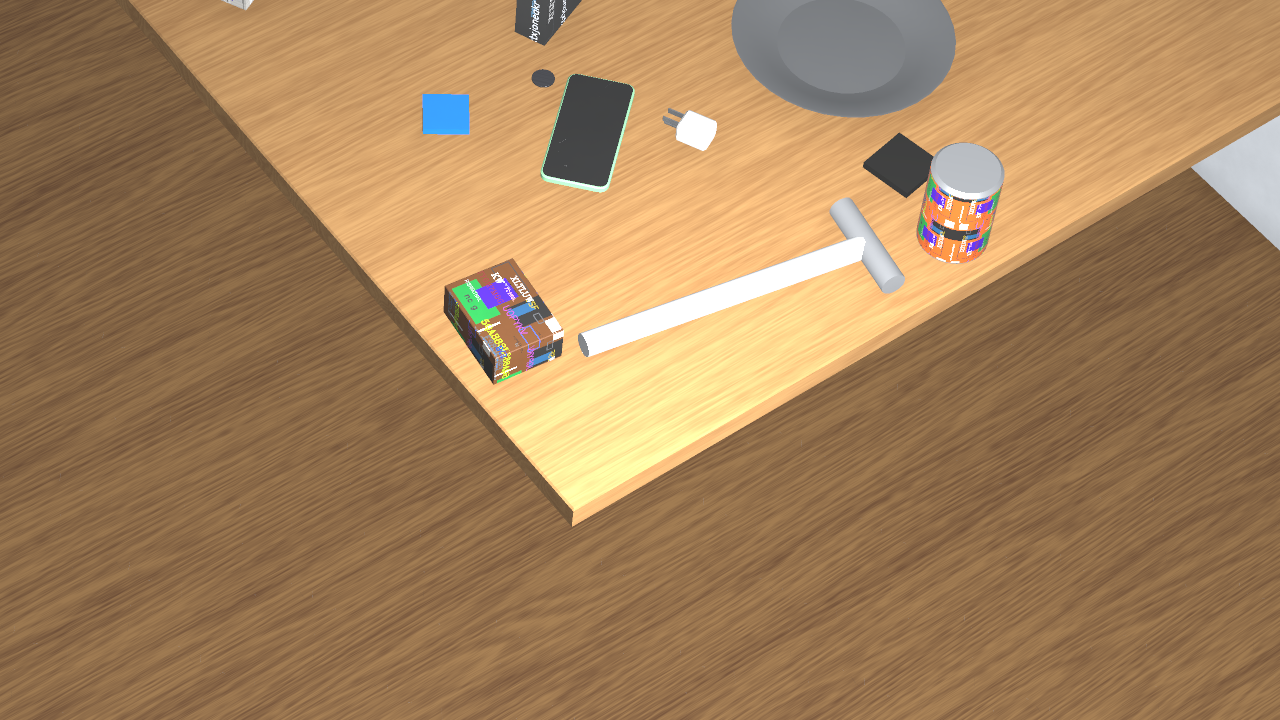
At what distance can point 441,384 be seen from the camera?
430.7 centimetres

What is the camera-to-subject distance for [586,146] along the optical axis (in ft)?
11.013

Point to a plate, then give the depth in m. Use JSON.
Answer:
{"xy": [846, 51], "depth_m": 3.470}

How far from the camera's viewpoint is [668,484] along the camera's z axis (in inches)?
166.82

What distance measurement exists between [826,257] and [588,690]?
958mm

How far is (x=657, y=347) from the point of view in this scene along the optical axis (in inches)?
126.64

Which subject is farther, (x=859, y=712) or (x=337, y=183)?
(x=859, y=712)

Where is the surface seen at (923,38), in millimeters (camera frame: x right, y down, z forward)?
(303, -343, 3481)

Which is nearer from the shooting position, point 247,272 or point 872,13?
point 872,13

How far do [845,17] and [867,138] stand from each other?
0.168 metres

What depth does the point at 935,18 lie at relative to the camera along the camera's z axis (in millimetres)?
3489

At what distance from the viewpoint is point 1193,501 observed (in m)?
4.284

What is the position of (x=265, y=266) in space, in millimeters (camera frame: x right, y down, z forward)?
(-506, -126, 4404)

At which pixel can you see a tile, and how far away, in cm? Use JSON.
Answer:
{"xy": [900, 165], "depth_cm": 337.3}

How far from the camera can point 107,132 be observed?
452.6 centimetres

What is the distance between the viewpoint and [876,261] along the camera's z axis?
10.736 ft

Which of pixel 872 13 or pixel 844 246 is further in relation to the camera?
pixel 872 13

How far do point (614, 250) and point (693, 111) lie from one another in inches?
7.50

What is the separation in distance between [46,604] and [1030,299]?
1.394m
